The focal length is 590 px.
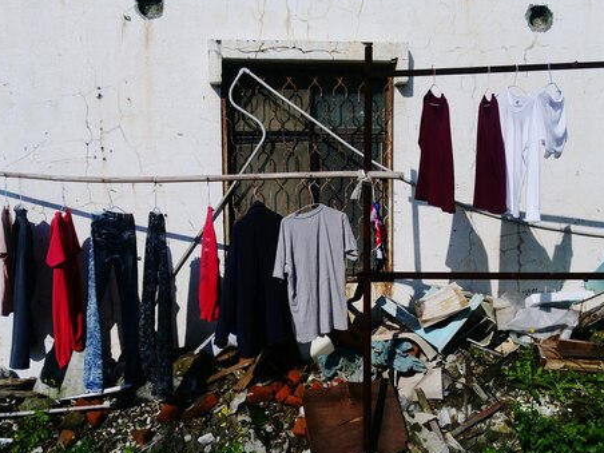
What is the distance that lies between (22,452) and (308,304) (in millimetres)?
2386

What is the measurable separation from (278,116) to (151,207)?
1.40m

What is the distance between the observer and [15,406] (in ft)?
16.1

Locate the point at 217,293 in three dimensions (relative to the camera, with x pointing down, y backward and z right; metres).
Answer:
(0.53, -4.77, -0.68)

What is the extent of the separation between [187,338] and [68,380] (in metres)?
1.03

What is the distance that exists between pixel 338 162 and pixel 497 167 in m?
1.66

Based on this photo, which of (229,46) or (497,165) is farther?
(229,46)

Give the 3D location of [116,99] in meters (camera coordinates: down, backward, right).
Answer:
(-1.09, -5.15, -1.59)

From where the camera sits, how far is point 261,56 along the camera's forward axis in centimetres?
517

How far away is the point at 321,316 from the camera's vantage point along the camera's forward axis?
4.42m

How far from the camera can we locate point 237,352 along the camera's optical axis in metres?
5.16

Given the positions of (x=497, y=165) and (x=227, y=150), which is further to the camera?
(x=227, y=150)

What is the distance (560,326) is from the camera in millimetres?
5059

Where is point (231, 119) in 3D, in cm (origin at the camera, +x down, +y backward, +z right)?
(-96, -538, -63)

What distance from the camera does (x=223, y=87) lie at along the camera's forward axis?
5.26 metres

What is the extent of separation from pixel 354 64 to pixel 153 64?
5.80 ft

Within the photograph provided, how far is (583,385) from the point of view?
4562mm

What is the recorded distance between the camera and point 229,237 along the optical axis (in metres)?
5.39

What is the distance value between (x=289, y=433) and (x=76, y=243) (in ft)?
7.30

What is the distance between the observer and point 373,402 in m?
4.47

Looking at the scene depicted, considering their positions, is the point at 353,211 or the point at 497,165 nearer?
the point at 497,165
